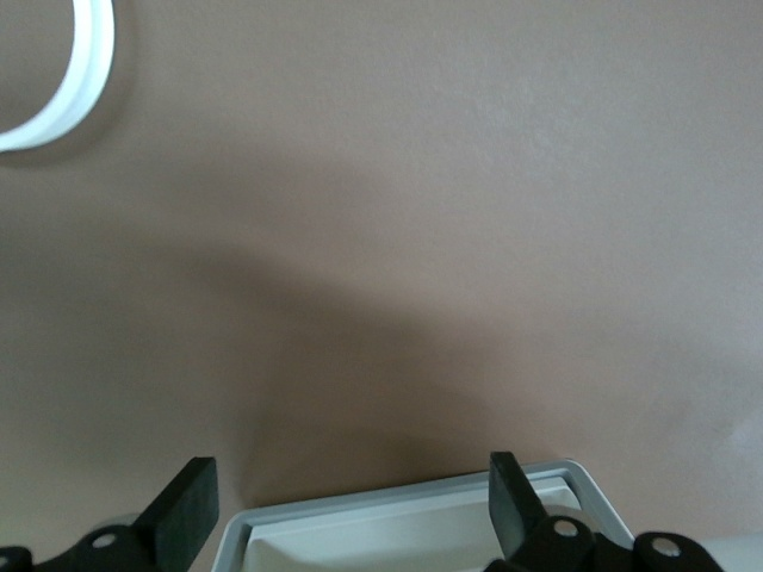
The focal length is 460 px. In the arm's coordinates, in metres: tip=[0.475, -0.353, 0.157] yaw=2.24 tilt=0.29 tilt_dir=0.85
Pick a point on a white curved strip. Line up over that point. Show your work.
White curved strip: pixel (80, 88)
Spot straight below the gripper: (356, 295)
Gap right in the image ≈ -0.146 m
Gap up in the image ≈ 0.133 m
Image right, in the arm's axes = (cos(yaw), sin(yaw)) = (cos(2.24), sin(2.24)) = (-0.620, 0.784)
Image up, in the arm's axes = (-sin(yaw), cos(yaw)) = (-0.784, -0.620)
Move = gap right × image right + gap up × image up = -0.146 × (-0.620, 0.784) + 0.133 × (-0.784, -0.620) = (-0.014, -0.197) m
New position = tip + move = (0.475, -0.353) + (-0.014, -0.197) = (0.461, -0.550) m
Distance to move = √((-0.014)² + (-0.197)²) = 0.197 m
Already lined up (within 0.02 m)? 0.197 ≥ 0.02, so no
